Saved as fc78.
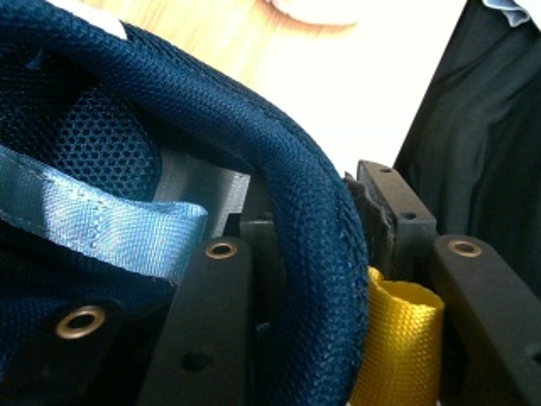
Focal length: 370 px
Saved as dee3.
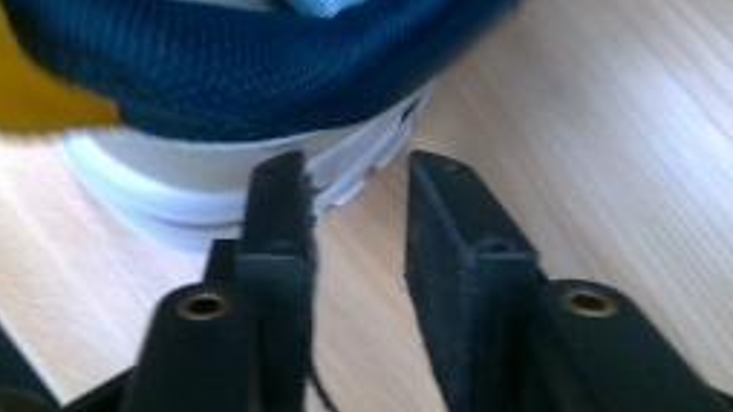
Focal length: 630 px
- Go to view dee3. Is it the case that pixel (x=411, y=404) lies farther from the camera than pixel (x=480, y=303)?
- yes
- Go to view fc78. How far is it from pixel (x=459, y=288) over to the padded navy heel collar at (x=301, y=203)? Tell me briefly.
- Around 3.5 cm, point to point.
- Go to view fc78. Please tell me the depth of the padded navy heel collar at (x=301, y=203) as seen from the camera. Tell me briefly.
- The depth is 8.0 cm.
